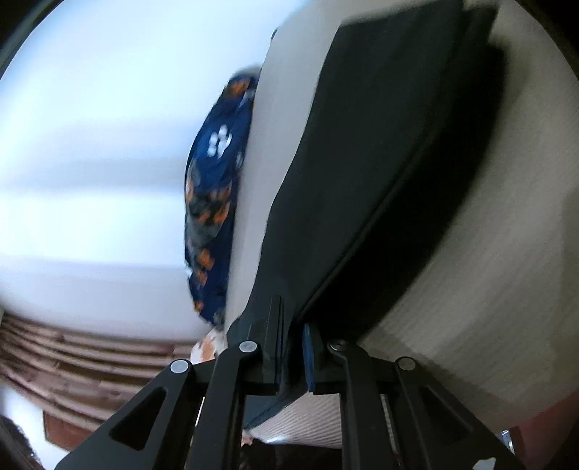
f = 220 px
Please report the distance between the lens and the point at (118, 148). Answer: 19.3 in.
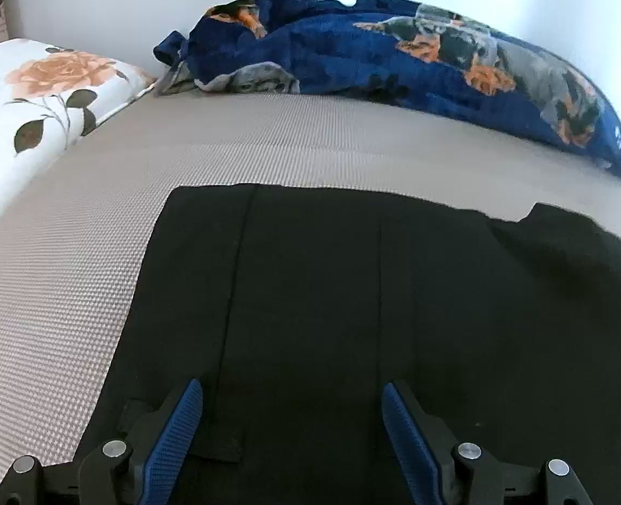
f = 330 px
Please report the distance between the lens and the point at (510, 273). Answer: 6.7 in.
